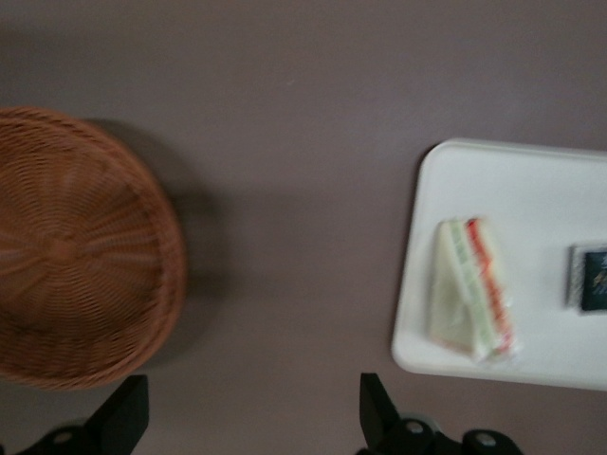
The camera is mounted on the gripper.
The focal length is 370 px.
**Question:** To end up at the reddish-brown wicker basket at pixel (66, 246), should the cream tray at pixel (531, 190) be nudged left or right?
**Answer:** left

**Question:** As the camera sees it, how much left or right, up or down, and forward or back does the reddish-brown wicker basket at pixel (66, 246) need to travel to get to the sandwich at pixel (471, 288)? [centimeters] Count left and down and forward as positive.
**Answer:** [-44.9, 4.7, 1.0]

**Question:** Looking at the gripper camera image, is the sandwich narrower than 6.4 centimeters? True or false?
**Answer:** false

